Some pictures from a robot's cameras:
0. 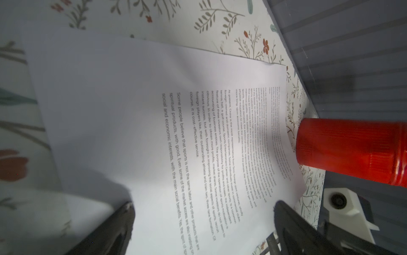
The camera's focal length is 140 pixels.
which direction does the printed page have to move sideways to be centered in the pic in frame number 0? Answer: right
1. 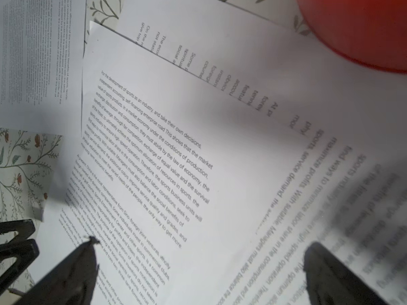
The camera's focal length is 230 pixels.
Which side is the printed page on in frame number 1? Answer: left
